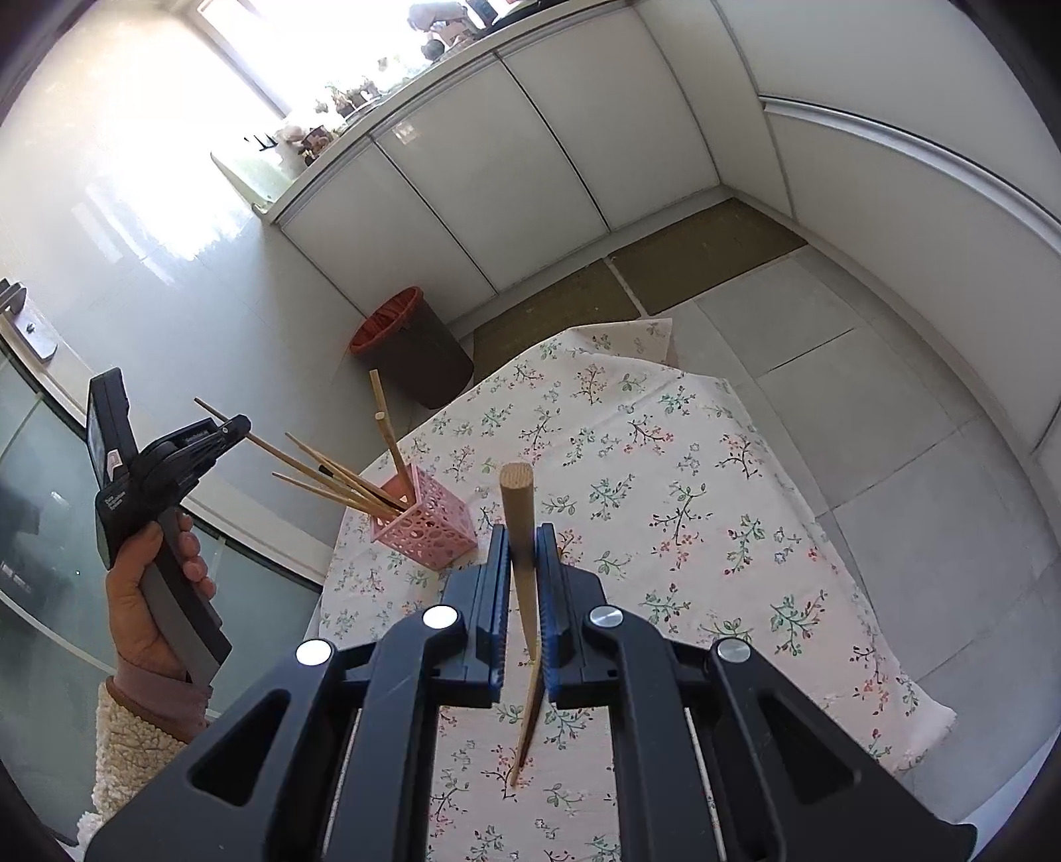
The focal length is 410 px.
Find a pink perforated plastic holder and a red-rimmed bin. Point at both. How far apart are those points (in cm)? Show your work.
Pink perforated plastic holder: at (432, 531), depth: about 42.5 cm
Red-rimmed bin: at (403, 339), depth: about 101.5 cm
Gap across the image: about 41.7 cm
Depth gap = 101.5 - 42.5 = 59.0 cm
Distance = sqrt(gap across the image^2 + depth gap^2) = sqrt(41.7^2 + 59.0^2) = 72.2 cm
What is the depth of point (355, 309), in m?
1.210
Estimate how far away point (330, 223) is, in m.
0.989
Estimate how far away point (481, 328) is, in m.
1.337
